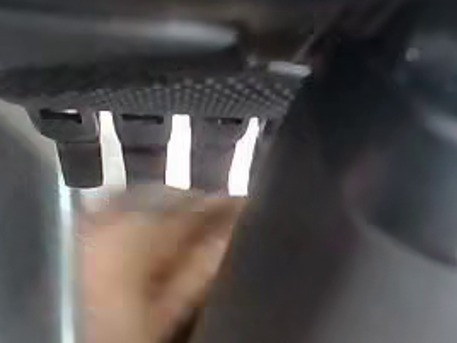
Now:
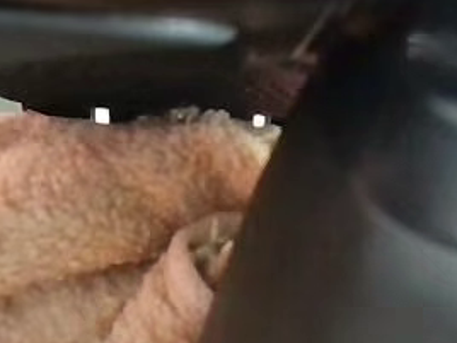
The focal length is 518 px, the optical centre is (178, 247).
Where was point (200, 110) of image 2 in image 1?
moved
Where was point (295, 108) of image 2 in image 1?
on the gripper
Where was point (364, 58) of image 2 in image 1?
on the gripper
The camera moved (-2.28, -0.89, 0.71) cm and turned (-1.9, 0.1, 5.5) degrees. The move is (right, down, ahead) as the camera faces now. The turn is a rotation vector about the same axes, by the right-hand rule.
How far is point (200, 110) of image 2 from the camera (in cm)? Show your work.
In image 1: it moved, so can't triangulate
Depth ≈ 7.6 cm
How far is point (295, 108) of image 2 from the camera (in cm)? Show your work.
In image 1: it moves with the camera, so can't triangulate
Depth ≈ 6.6 cm
